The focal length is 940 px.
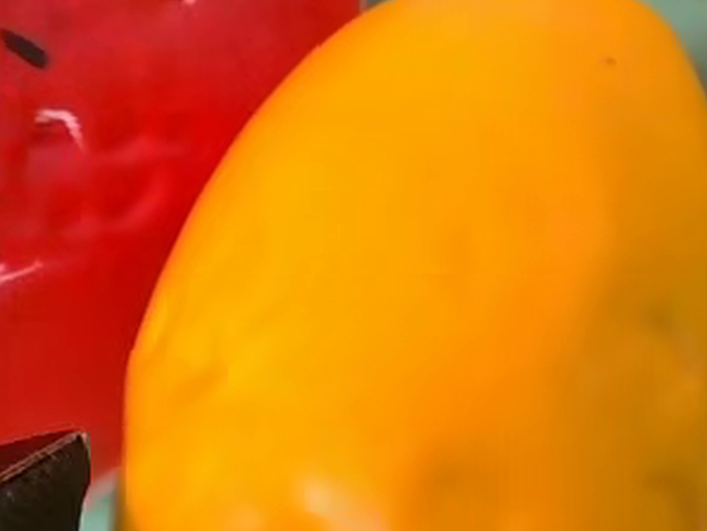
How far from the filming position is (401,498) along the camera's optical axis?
0.200 ft

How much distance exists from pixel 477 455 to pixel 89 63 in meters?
0.066

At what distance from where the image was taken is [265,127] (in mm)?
85

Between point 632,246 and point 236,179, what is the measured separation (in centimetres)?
3.3

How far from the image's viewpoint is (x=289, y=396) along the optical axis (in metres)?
0.067

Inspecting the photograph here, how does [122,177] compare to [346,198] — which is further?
[122,177]

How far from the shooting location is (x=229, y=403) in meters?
0.069

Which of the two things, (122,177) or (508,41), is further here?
(122,177)

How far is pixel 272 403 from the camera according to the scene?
0.067 meters

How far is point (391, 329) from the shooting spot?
0.217ft

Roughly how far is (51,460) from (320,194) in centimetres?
3.6

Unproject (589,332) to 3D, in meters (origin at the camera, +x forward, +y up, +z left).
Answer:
(0.066, -0.005, -0.016)

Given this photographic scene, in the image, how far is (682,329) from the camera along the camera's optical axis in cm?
6.9

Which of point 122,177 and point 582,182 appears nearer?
point 582,182

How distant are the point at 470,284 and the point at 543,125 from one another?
0.015 m

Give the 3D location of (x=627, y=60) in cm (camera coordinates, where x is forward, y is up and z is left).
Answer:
(8.0, 1.6, -2.2)

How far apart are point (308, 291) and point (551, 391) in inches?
0.75

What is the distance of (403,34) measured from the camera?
0.083 m

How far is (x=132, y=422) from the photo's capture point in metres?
0.079

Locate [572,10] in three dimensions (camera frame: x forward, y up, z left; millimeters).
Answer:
(82, 21, -18)
